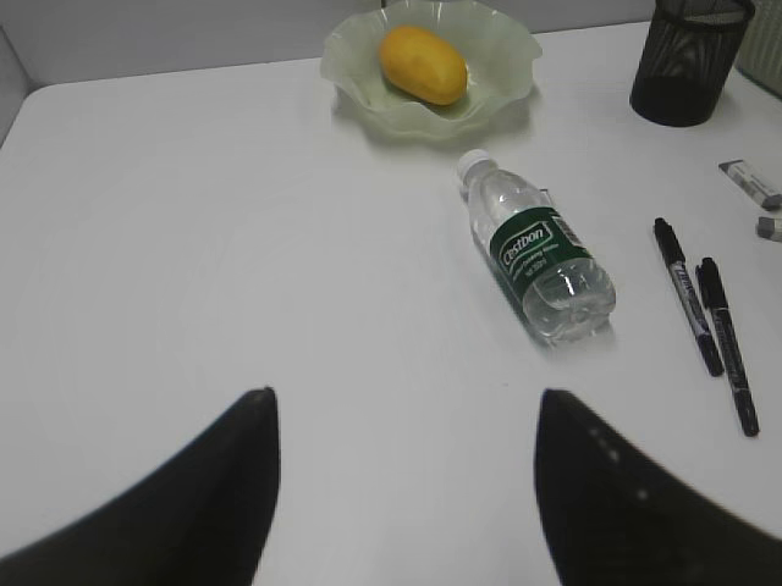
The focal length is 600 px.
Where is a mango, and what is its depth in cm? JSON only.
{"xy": [422, 64], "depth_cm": 57.1}
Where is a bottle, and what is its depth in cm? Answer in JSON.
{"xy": [566, 296], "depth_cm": 38.7}
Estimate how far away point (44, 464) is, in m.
0.37
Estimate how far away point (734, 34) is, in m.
0.50
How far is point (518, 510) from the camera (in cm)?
34.2
